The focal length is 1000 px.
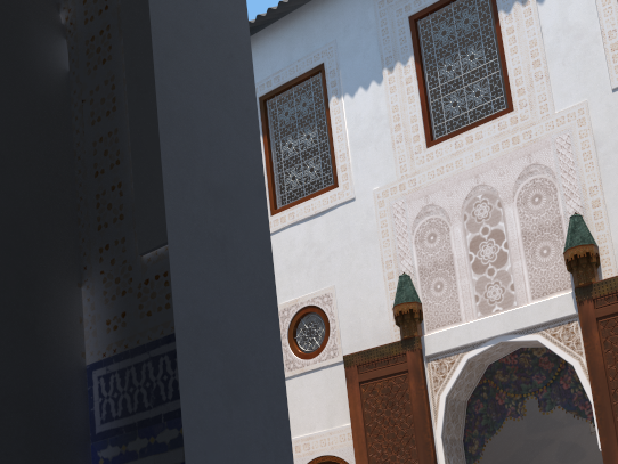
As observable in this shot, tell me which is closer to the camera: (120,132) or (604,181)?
(120,132)

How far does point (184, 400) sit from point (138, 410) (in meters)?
0.27

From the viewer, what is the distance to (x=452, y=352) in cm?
626

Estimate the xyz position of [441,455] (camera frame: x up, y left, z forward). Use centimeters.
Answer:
(-139, -83, 613)

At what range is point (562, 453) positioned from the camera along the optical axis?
8.06 metres

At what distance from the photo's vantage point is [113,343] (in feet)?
3.88

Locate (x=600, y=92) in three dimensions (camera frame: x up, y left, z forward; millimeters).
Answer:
(796, -1701, 6055)

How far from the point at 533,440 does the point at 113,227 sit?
24.7 feet

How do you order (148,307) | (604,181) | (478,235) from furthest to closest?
1. (478,235)
2. (604,181)
3. (148,307)

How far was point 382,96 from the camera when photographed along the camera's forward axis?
7.11 m

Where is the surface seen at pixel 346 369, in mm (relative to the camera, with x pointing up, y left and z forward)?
(-917, -248, 6627)

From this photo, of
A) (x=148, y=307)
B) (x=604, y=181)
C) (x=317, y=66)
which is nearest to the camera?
(x=148, y=307)

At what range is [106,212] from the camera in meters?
1.24

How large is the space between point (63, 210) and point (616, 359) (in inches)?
187

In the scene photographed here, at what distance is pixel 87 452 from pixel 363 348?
5.62 metres

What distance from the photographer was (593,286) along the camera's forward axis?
224 inches

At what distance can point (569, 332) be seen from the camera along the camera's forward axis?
5793 millimetres

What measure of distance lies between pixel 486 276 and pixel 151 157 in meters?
5.21

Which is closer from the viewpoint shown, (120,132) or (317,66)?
(120,132)

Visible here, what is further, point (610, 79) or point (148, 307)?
point (610, 79)

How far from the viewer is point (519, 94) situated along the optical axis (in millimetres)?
6402

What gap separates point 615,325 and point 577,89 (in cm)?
148

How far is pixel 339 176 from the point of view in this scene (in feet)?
23.6
